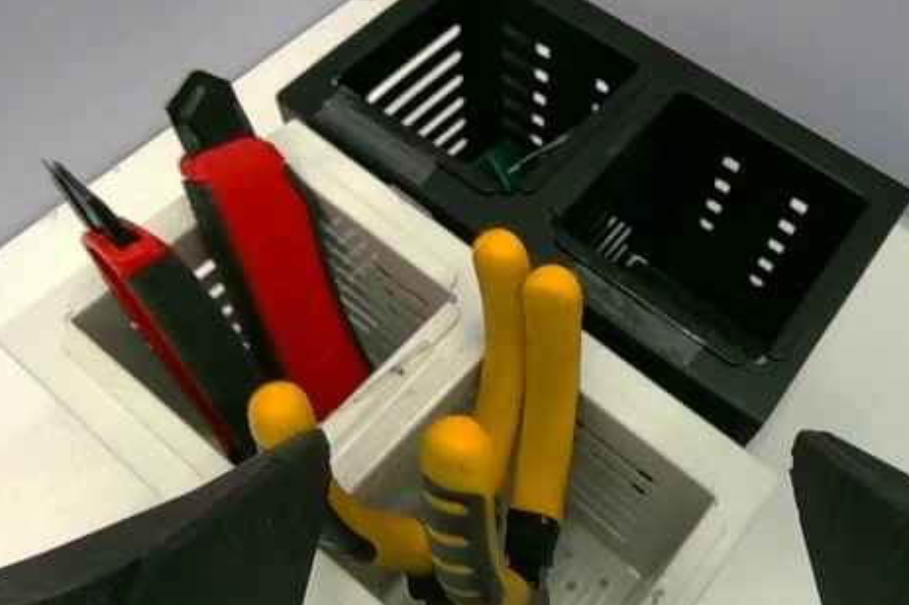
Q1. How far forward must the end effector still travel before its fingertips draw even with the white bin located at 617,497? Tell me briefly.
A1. Around 47 millimetres forward.

